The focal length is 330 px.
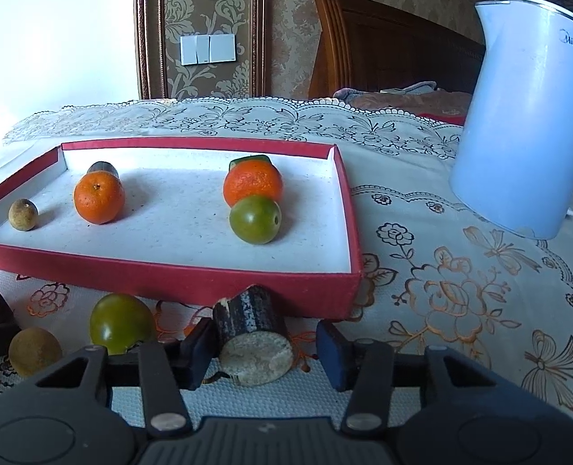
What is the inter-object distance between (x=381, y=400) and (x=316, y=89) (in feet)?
4.09

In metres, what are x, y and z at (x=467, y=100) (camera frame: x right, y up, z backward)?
(0.908, 0.662, -1.395)

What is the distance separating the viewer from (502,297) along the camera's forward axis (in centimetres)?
19.6

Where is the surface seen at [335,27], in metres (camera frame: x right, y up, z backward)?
(0.184, 0.726, -1.018)

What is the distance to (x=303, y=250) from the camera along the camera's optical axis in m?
0.23

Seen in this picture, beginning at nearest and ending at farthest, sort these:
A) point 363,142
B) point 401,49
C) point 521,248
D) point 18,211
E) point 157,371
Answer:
point 157,371 → point 18,211 → point 521,248 → point 363,142 → point 401,49

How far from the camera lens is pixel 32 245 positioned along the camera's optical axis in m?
0.21

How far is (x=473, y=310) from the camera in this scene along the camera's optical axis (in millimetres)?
187

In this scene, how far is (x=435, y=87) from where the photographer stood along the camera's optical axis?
4.871 feet

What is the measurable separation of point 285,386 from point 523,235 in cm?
27.6

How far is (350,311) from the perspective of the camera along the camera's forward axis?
0.573 feet

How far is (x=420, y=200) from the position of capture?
0.30 metres

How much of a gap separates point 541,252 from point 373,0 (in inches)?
55.30

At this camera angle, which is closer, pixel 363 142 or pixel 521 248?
pixel 521 248

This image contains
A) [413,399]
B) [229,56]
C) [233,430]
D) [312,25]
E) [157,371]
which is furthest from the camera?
[312,25]

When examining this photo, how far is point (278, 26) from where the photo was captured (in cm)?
100.1

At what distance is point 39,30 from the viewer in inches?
23.10

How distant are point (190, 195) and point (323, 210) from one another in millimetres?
114

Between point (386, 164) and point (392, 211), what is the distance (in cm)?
11.4

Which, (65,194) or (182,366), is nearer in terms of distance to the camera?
(182,366)

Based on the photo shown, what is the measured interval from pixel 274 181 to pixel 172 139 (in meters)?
0.15

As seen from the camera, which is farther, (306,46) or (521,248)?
(306,46)

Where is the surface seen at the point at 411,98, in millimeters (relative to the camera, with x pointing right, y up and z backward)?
(476, 505, -1126)
